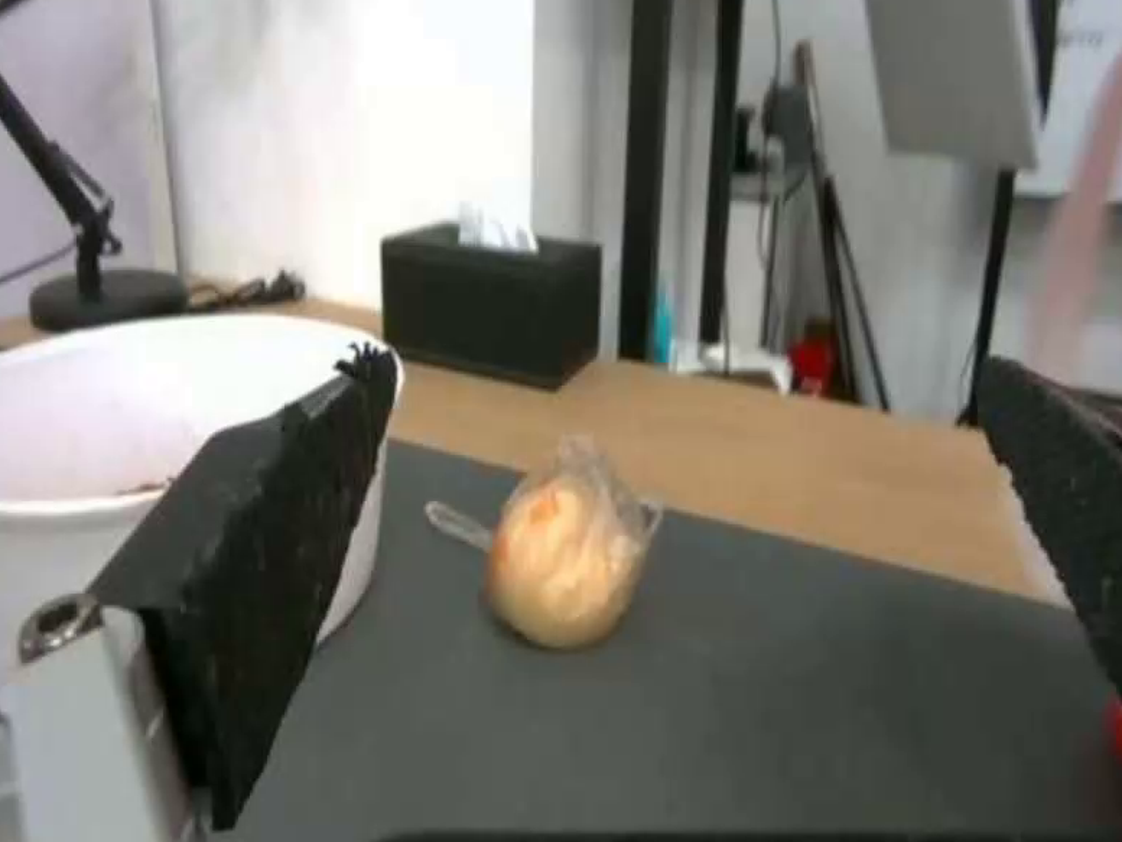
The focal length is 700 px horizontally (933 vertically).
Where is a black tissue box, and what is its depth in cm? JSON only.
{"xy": [480, 311], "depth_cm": 69.9}
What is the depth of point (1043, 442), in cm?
10.8
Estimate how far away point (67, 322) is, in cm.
73.2
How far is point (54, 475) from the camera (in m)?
0.405
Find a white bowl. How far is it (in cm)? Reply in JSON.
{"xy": [65, 433], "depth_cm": 41.3}
